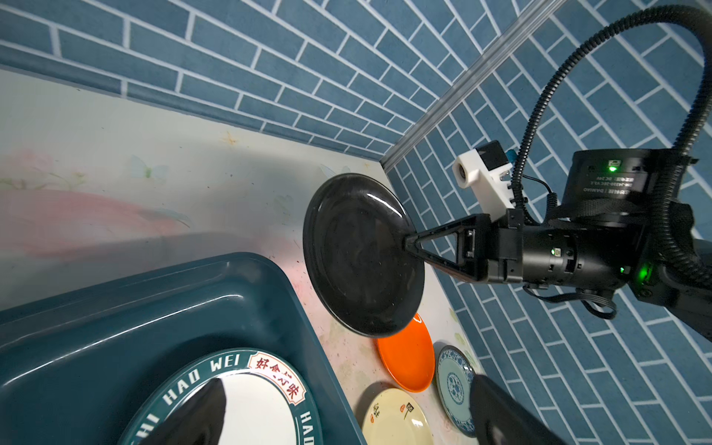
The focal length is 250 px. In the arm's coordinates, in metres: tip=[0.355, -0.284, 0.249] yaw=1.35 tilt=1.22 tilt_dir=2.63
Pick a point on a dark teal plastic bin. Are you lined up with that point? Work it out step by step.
Dark teal plastic bin: pixel (92, 345)
Going straight down, the gripper lands at: (193, 427)
Error right in the picture ≈ -0.100 m
Error up in the picture ≈ 0.053 m
Picture right, in the arm's axes = (cos(yaw), sin(yaw)) = (cos(1.35), sin(1.35)) = (0.219, 0.976)
Picture up, in the arm's axes = (-sin(yaw), cos(yaw)) = (-0.976, 0.219)
Move = error right × picture right + error up × picture up = -0.100 × (0.219, 0.976) + 0.053 × (-0.976, 0.219) = (-0.074, -0.086) m
Goal = tip + move = (0.355, -0.284) + (-0.074, -0.086) = (0.281, -0.370) m
Distance to move = √((-0.074)² + (-0.086)²) = 0.113 m
Lined up (within 0.02 m)? 0.113 ≥ 0.02, so no
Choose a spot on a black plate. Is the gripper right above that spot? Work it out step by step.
Black plate: pixel (367, 279)
Going straight down, the gripper lands at: (193, 427)
Error right in the picture ≈ 0.082 m
Error up in the picture ≈ 0.104 m
Picture right, in the arm's axes = (cos(yaw), sin(yaw)) = (cos(1.35), sin(1.35)) = (0.219, 0.976)
Picture up, in the arm's axes = (-sin(yaw), cos(yaw)) = (-0.976, 0.219)
Move = error right × picture right + error up × picture up = 0.082 × (0.219, 0.976) + 0.104 × (-0.976, 0.219) = (-0.084, 0.103) m
Goal = tip + move = (0.355, -0.284) + (-0.084, 0.103) = (0.271, -0.181) m
Distance to move = √((-0.084)² + 0.103²) = 0.133 m
Lined up (within 0.02 m)? 0.133 ≥ 0.02, so no
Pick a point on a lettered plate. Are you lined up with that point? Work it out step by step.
Lettered plate: pixel (270, 408)
Going straight down, the gripper lands at: (193, 427)
Error right in the picture ≈ 0.074 m
Error up in the picture ≈ 0.018 m
Picture right, in the arm's axes = (cos(yaw), sin(yaw)) = (cos(1.35), sin(1.35)) = (0.219, 0.976)
Picture up, in the arm's axes = (-sin(yaw), cos(yaw)) = (-0.976, 0.219)
Move = error right × picture right + error up × picture up = 0.074 × (0.219, 0.976) + 0.018 × (-0.976, 0.219) = (-0.001, 0.076) m
Goal = tip + move = (0.355, -0.284) + (-0.001, 0.076) = (0.354, -0.208) m
Distance to move = √((-0.001)² + 0.076²) = 0.076 m
Lined up (within 0.02 m)? 0.076 ≥ 0.02, so no
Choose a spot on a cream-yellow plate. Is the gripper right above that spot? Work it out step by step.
Cream-yellow plate: pixel (394, 422)
Going straight down, the gripper lands at: (193, 427)
Error right in the picture ≈ 0.284 m
Error up in the picture ≈ 0.013 m
Picture right, in the arm's axes = (cos(yaw), sin(yaw)) = (cos(1.35), sin(1.35)) = (0.219, 0.976)
Picture up, in the arm's axes = (-sin(yaw), cos(yaw)) = (-0.976, 0.219)
Move = error right × picture right + error up × picture up = 0.284 × (0.219, 0.976) + 0.013 × (-0.976, 0.219) = (0.050, 0.280) m
Goal = tip + move = (0.355, -0.284) + (0.050, 0.280) = (0.405, -0.004) m
Distance to move = √(0.050² + 0.280²) = 0.284 m
Lined up (within 0.02 m)? 0.284 ≥ 0.02, so no
